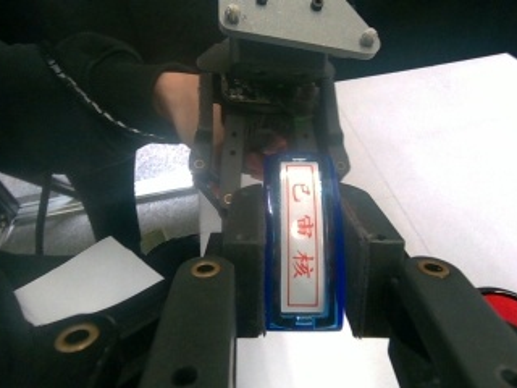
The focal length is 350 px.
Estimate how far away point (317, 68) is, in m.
0.161
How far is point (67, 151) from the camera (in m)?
0.298
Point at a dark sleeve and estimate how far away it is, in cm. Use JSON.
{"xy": [36, 109], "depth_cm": 28.0}
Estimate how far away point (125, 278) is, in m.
0.345
